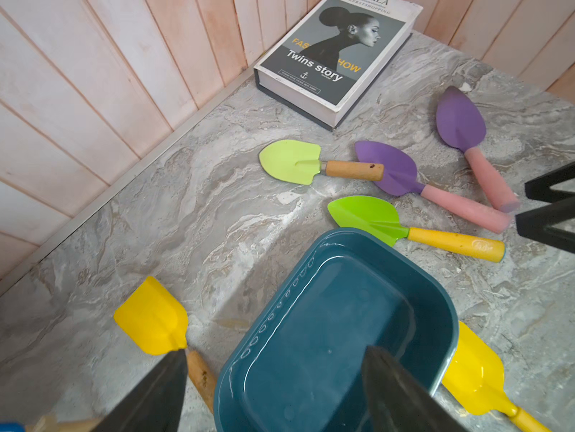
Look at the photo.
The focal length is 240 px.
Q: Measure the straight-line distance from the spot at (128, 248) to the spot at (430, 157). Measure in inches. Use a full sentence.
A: The Euclidean distance from the spot at (128, 248) to the spot at (430, 157) measures 18.9 inches.
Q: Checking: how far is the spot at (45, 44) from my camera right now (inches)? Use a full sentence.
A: From the lens, the spot at (45, 44) is about 9.8 inches away.
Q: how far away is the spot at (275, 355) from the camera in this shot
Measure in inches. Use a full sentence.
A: The spot at (275, 355) is at a depth of 11.5 inches.
